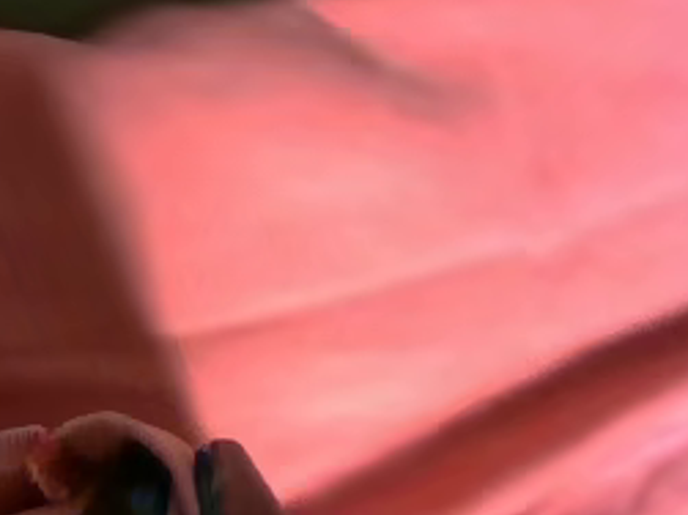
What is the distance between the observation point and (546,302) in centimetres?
21.1

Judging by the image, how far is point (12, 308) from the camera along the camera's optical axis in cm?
14.8

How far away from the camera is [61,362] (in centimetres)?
15.5

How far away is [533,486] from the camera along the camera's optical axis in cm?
22.1

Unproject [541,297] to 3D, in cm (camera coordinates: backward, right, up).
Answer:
(-21.0, 4.2, -0.8)

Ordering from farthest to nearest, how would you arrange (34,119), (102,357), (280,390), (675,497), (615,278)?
(675,497), (615,278), (280,390), (102,357), (34,119)

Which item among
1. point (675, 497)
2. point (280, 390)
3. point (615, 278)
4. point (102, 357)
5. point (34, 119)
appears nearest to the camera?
point (34, 119)

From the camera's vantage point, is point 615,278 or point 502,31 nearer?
point 502,31

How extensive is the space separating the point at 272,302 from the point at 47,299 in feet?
0.14

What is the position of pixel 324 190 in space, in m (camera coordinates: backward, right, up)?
(-0.166, -0.004, 0.012)

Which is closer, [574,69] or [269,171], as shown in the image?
[269,171]

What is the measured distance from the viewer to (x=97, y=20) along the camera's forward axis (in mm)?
146

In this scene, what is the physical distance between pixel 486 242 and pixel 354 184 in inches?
1.49

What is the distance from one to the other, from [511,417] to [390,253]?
0.06 m

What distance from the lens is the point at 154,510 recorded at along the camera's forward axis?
3.04 inches

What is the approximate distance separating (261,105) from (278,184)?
0.01 m

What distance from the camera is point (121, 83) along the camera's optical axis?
0.467ft

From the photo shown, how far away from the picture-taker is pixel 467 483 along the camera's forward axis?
0.699ft

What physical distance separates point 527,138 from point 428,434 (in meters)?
0.07

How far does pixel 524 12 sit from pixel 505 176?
0.03 m

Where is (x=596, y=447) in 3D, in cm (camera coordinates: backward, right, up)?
(-22.8, 5.7, -4.4)

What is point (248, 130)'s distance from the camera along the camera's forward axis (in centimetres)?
15.5
